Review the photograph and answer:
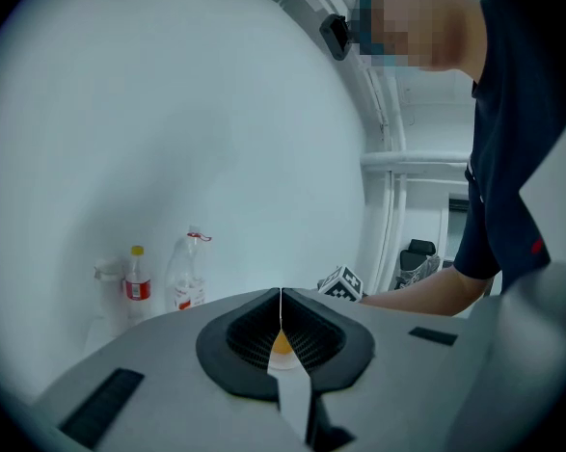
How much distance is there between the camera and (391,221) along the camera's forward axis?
160.1 centimetres

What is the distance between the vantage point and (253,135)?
0.51 meters

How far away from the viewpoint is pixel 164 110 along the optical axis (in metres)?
0.26

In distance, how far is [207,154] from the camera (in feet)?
1.29

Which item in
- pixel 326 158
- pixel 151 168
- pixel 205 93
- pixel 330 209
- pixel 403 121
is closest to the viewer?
pixel 151 168

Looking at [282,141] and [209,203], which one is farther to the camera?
[282,141]

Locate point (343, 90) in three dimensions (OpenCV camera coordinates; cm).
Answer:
(67.7, -147.3, 114.1)

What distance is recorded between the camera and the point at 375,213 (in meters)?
1.86

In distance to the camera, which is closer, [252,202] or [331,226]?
[252,202]

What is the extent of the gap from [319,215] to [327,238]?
24.0 cm

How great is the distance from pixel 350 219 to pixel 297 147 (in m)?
1.06

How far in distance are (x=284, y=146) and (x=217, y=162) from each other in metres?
0.37

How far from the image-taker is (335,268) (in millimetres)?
1335

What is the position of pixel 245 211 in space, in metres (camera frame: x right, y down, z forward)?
(-0.143, -0.054, 0.537)

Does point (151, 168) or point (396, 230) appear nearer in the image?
point (151, 168)

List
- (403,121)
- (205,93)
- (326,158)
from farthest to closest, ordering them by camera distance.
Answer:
(403,121), (326,158), (205,93)

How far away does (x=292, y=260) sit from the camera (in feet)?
2.69

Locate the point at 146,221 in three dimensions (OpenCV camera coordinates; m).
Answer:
(-0.354, -0.007, 0.293)

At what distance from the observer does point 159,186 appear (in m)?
0.31

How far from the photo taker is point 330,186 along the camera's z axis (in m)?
1.05

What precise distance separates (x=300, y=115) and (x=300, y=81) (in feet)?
0.87

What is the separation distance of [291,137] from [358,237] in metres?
1.61

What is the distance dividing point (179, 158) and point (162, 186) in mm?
94
